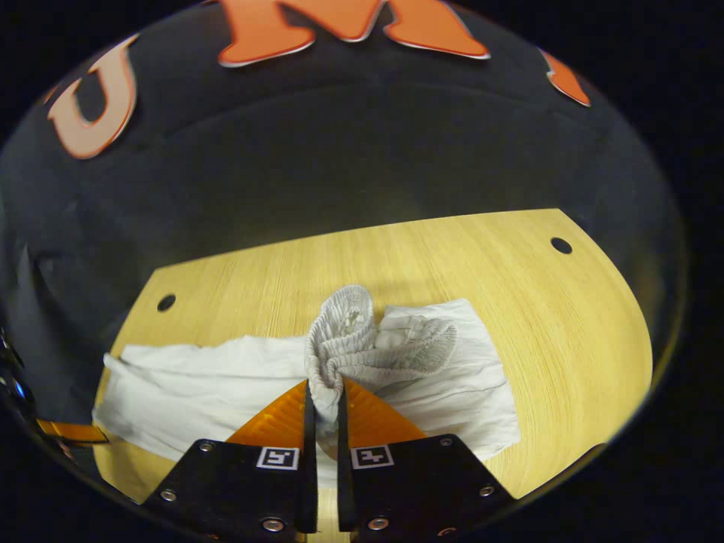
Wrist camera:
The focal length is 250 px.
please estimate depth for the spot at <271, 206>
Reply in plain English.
The camera sees the spot at <271, 206> at a depth of 44.1 cm.
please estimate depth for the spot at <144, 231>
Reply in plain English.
The camera sees the spot at <144, 231> at a depth of 40.1 cm.
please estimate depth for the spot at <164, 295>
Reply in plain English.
The camera sees the spot at <164, 295> at a depth of 41.5 cm.
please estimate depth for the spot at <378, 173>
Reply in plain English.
The camera sees the spot at <378, 173> at a depth of 41.9 cm.
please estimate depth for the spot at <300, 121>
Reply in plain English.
The camera sees the spot at <300, 121> at a depth of 30.6 cm.
